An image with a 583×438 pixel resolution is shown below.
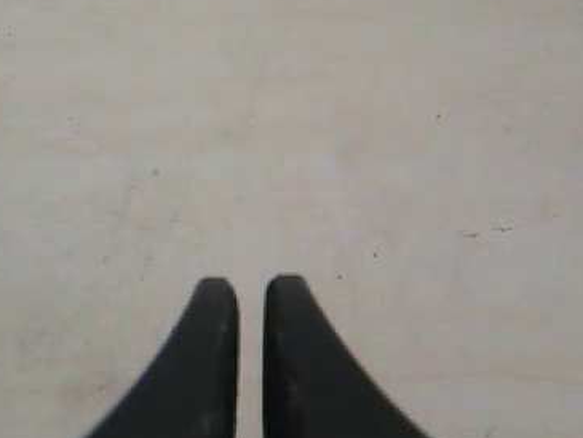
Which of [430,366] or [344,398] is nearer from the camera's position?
[344,398]

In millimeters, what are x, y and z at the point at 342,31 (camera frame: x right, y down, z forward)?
(32, -114, 474)

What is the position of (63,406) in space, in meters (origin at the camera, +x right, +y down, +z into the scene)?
(-0.111, 0.090, 0.395)

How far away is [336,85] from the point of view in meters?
0.457

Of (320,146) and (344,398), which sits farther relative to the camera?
(320,146)

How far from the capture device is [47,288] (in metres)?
0.422

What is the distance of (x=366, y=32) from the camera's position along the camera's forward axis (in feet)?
1.545

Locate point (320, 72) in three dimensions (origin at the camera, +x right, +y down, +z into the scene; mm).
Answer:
(17, -87, 462)

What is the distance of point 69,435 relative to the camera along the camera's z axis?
15.30 inches

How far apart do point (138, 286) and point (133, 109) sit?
11.3cm

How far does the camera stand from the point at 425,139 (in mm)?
435

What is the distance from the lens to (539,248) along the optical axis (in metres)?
0.402

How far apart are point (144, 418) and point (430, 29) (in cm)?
42.2

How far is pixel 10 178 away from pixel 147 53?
0.112 m

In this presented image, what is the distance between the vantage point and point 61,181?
44.9cm

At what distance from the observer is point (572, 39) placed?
1.485ft

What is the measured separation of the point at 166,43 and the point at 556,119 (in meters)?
0.235

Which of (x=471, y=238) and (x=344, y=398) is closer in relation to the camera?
(x=344, y=398)

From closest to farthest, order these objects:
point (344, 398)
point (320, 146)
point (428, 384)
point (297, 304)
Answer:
point (344, 398), point (297, 304), point (428, 384), point (320, 146)

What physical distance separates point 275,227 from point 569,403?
0.525 ft

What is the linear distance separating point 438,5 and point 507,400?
233 millimetres

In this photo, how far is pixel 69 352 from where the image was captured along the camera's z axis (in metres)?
0.406

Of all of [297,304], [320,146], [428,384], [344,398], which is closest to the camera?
[344,398]
